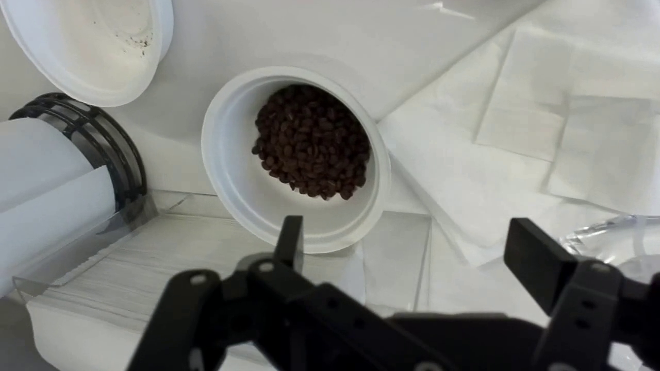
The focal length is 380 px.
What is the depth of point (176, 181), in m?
0.41
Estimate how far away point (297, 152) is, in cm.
31.0
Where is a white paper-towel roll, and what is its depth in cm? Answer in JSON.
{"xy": [42, 160], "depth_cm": 34.1}
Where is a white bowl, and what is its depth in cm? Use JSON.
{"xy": [260, 200], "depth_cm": 34.2}
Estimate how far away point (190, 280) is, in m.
0.10
